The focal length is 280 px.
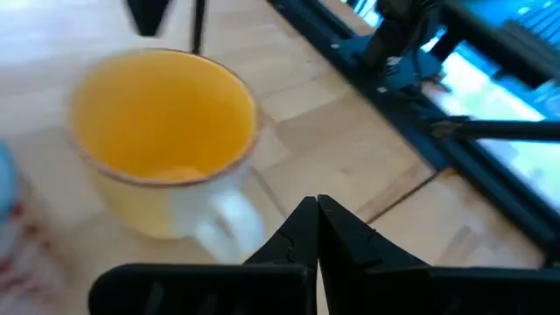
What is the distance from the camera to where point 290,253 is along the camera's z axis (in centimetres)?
6.3

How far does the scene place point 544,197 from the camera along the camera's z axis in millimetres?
419

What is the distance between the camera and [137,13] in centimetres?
16.0

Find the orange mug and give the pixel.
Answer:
(162, 131)

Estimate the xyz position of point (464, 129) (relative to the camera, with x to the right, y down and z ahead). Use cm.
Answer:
(24.2, -4.1, 37.4)

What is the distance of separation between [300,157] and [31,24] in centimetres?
35.2

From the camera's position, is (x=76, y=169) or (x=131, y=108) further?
(x=76, y=169)

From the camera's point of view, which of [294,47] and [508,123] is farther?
[294,47]

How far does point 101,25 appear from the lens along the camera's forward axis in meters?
0.362

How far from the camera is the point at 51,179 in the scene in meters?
0.238

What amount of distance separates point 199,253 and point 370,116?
1.010 ft

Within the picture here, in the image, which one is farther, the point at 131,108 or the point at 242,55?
the point at 242,55

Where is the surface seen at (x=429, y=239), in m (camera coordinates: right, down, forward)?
(0.170, 0.092, 0.325)

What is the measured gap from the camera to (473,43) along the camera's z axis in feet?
2.214

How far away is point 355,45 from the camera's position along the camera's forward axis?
1.573ft

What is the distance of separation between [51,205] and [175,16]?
1.040 feet

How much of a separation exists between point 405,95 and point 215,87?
1.220 feet

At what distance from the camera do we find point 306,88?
41.4 cm
